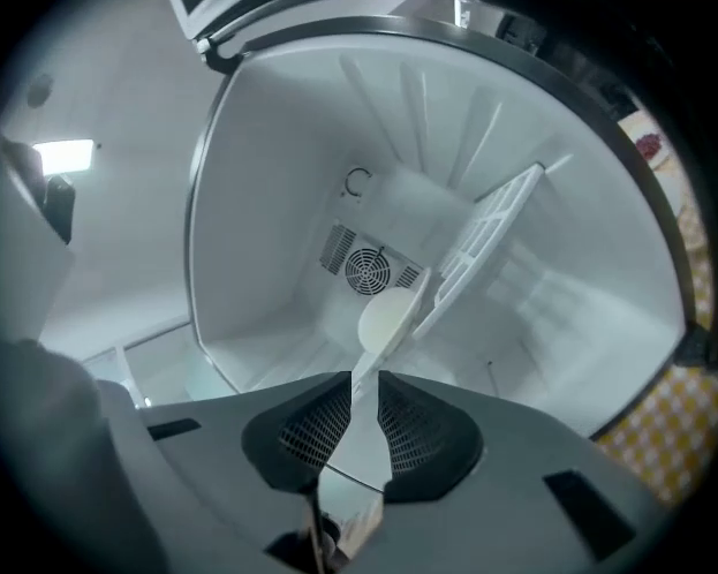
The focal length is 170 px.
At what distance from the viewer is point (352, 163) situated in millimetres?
256

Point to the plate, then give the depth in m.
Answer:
(387, 321), 0.169 m

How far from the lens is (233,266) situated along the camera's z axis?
21.3 cm

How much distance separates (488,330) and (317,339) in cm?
32.3

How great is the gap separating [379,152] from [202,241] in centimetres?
25.7

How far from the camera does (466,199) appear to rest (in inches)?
8.22

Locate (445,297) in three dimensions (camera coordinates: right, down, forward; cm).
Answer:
(5.4, 0.7, 10.2)

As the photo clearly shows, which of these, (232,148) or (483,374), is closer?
(232,148)

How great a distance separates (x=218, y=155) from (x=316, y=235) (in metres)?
0.21

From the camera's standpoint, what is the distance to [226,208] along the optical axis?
0.16 m

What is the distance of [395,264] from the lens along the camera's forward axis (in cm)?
28.0

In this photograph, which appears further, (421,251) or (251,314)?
(251,314)

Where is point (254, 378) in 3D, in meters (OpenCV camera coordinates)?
(-0.163, 0.142, 0.230)

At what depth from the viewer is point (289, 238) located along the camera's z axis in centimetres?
27.7

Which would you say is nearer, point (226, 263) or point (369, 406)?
point (226, 263)

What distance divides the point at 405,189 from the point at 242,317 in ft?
1.14

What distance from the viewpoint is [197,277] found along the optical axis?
0.17m

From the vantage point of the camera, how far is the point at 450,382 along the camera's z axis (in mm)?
293
